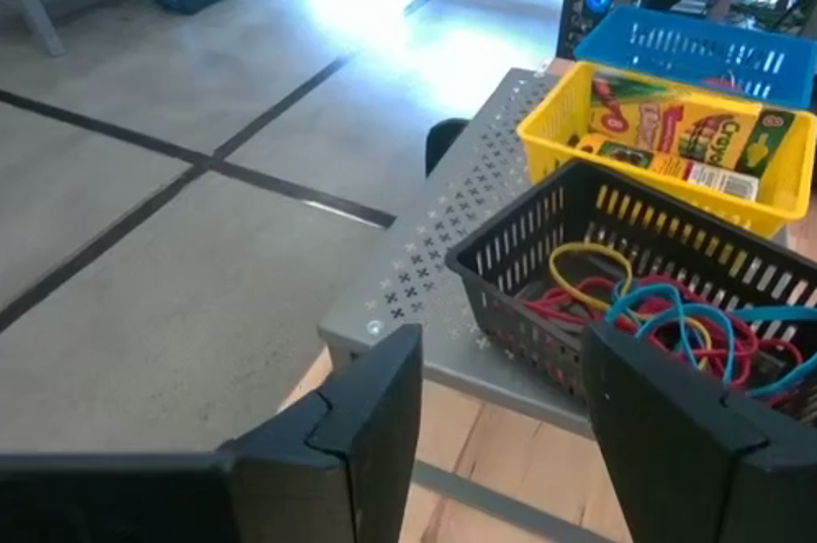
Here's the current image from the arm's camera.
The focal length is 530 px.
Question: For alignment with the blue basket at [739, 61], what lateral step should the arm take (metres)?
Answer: 0.212 m to the right.

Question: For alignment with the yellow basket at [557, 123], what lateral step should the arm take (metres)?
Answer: 0.052 m to the right.

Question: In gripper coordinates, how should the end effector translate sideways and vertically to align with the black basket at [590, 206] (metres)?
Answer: 0.064 m to the right / 0.023 m down.

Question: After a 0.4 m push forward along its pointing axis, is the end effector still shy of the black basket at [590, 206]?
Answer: No.

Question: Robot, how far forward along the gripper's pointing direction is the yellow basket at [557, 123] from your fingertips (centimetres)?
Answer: Approx. 25.4 cm.

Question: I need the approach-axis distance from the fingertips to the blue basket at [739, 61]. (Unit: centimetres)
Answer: Approx. 35.2 cm.

